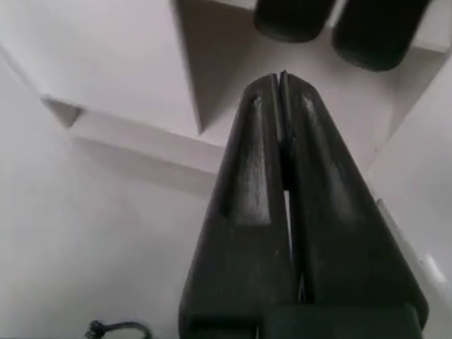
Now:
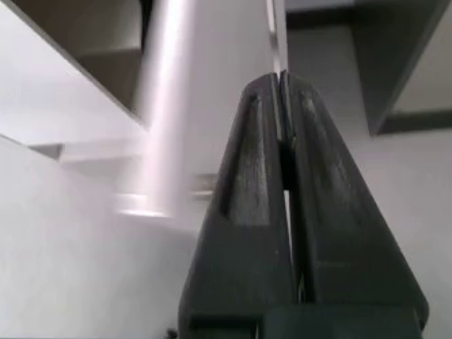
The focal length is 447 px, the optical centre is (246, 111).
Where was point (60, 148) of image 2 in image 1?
[79, 113]
